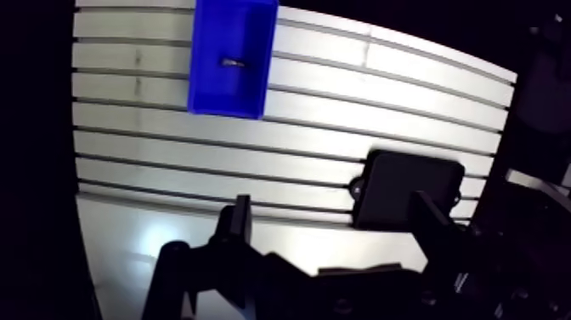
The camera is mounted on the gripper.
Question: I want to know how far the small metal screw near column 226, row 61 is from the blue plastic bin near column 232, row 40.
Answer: 33 millimetres.

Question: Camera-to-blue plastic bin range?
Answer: 449 millimetres.

